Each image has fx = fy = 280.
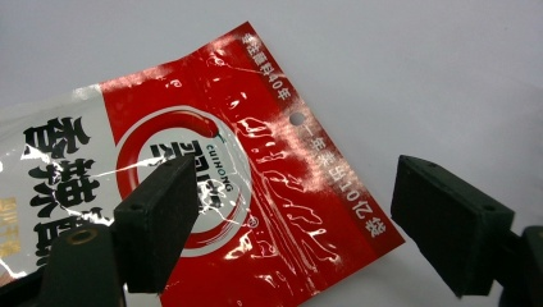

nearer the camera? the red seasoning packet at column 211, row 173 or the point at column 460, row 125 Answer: red seasoning packet at column 211, row 173
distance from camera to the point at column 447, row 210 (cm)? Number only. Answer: 7.1
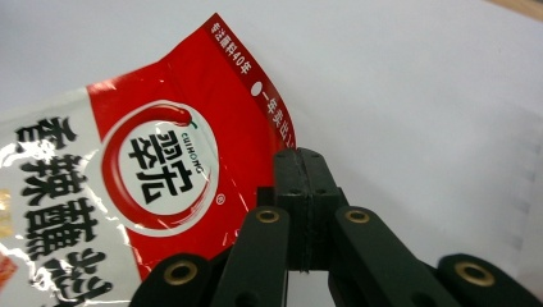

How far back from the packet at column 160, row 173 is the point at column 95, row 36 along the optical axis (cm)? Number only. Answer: 5.7
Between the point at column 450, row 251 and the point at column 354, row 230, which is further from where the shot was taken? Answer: point at column 450, row 251
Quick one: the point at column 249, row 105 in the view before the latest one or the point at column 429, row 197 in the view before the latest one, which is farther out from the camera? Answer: point at column 249, row 105 in the view before the latest one
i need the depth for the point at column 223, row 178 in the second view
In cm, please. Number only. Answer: 14.7
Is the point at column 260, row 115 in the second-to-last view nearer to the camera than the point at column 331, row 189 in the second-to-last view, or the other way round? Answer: point at column 331, row 189 in the second-to-last view
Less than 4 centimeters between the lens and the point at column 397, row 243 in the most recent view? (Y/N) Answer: N
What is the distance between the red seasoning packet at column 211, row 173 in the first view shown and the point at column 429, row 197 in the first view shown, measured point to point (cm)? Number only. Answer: 9.7
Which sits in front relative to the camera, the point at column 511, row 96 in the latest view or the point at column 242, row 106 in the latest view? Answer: point at column 242, row 106 in the latest view
